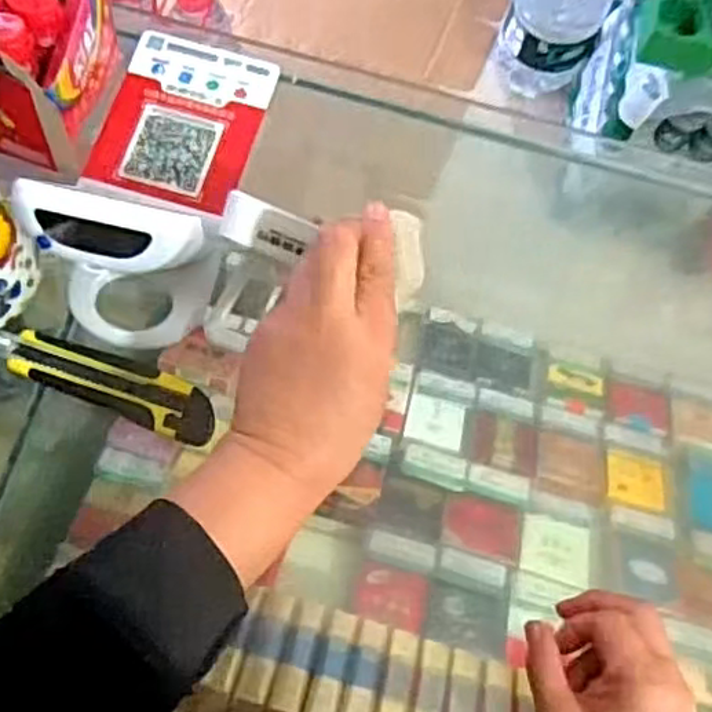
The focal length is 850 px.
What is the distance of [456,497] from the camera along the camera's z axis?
730 mm

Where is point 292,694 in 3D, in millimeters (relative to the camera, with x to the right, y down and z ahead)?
(-42, 226, 546)

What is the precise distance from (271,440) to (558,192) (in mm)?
1292

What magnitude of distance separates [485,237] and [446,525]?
1046mm

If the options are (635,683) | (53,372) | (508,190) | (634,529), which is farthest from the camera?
(508,190)

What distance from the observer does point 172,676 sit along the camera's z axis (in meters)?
0.379

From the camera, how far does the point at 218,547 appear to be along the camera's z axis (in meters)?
0.394

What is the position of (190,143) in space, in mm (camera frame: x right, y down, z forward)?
(-123, -154, 632)

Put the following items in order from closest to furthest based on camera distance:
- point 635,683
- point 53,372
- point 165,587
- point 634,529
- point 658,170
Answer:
point 165,587 → point 635,683 → point 53,372 → point 634,529 → point 658,170

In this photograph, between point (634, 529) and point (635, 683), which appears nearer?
point (635, 683)

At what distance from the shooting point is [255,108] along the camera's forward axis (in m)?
0.649

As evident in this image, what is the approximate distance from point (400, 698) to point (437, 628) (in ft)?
0.275

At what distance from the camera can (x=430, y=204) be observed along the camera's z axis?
5.591 ft

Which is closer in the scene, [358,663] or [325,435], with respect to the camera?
[325,435]

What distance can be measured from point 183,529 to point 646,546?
0.486 meters

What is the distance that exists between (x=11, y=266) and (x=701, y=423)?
663 millimetres

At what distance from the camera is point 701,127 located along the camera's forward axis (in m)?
1.360

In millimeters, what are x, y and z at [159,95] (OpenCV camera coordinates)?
(-149, -193, 643)

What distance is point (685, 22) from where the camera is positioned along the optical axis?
124.5 centimetres

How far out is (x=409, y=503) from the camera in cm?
71.3

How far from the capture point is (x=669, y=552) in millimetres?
743

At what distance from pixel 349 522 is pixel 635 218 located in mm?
1071

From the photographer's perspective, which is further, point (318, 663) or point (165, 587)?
point (318, 663)
